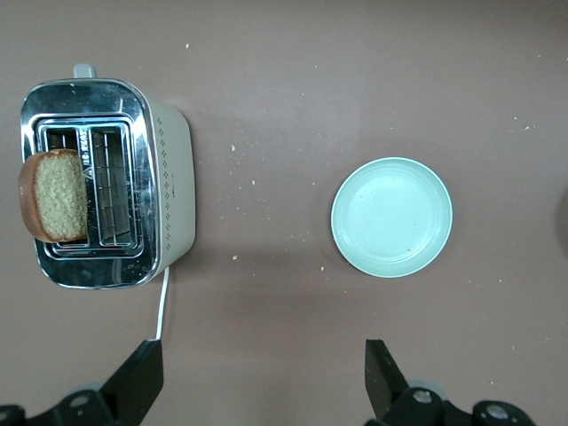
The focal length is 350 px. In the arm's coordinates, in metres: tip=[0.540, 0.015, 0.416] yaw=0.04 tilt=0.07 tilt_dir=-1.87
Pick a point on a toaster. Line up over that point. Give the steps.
Toaster: at (130, 139)
Spot straight below the gripper: (286, 216)
Offset right in the image: about -0.169 m
Offset up in the image: about 0.117 m
Image right, in the arm's axes = (cos(yaw), sin(yaw)) = (cos(0.04), sin(0.04)) = (0.999, 0.040)
Image up, in the arm's axes = (-sin(yaw), cos(yaw)) = (-0.040, 0.999)
Move = offset right * image right + offset up * image up = -0.169 * (0.999, 0.040) + 0.117 * (-0.040, 0.999) = (-0.174, 0.110) m
Goal = tip + move = (0.540, 0.015) + (-0.174, 0.110) = (0.366, 0.125) m
Distance to move = sqrt((-0.174)^2 + 0.110^2) = 0.206 m
Lined up already (within 0.02 m)? 0.206 >= 0.02, so no
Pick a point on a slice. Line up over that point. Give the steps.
Slice: at (51, 182)
Spot straight below the gripper: (286, 216)
Offset right in the image: about -0.249 m
Offset up in the image: about 0.071 m
Image right, in the arm's axes = (cos(yaw), sin(yaw)) = (cos(0.04), sin(0.04)) = (0.999, 0.040)
Image up, in the arm's axes = (-sin(yaw), cos(yaw)) = (-0.040, 0.999)
Move = offset right * image right + offset up * image up = -0.249 * (0.999, 0.040) + 0.071 * (-0.040, 0.999) = (-0.252, 0.061) m
Goal = tip + move = (0.540, 0.015) + (-0.252, 0.061) = (0.288, 0.076) m
Distance to move = sqrt((-0.252)^2 + 0.061^2) = 0.259 m
Lined up already (within 0.02 m)? 0.259 >= 0.02, so no
